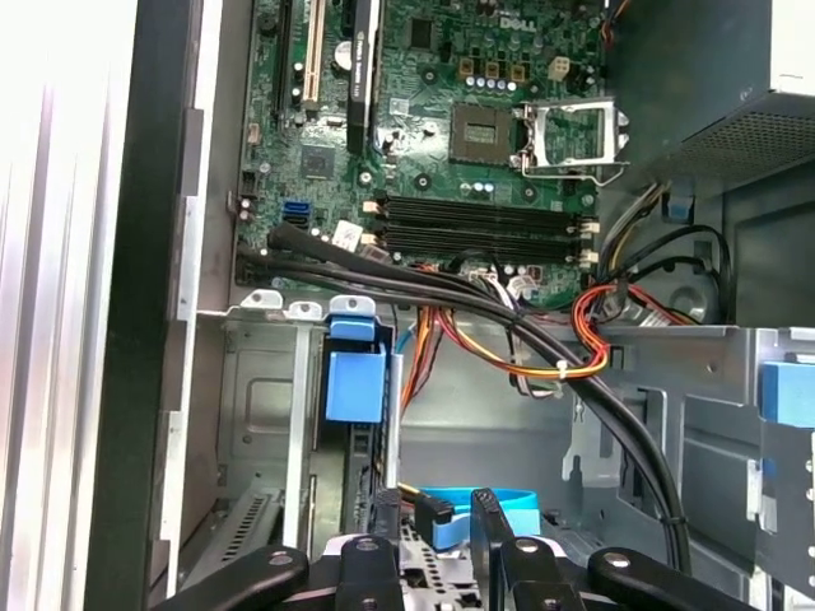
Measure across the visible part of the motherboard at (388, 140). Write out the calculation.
True span ≈ 24.1 cm
Edge pixels: (244, 131), (595, 155)
Apparent span = √((595 - 244)² + (155 - 131)²) = 352 px
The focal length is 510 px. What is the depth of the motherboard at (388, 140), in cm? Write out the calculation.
Distance = focal length · true span / apparent span = 510 · 24.1 / 352 = 34.9 cm
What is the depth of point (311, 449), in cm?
19.8
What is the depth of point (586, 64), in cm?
36.1
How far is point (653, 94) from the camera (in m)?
0.309
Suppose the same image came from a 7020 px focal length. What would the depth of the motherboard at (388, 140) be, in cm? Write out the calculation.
Distance = focal length · true span / apparent span = 7020 · 24.1 / 352 = 480.6 cm
